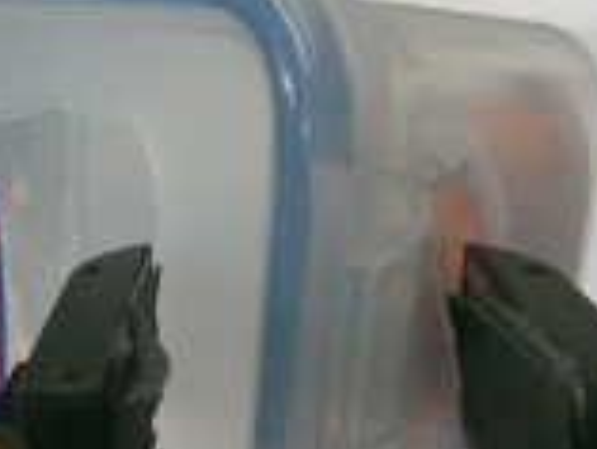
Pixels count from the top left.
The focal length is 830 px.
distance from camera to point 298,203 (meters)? The camera is 0.084 m from point 298,203.
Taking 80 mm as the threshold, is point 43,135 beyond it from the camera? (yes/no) Yes
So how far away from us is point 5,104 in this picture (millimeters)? About 174 mm from the camera.
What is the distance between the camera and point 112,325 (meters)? Estimated at 0.079 m.
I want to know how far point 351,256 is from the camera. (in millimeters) Around 86 mm.
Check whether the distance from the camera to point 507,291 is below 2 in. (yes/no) No
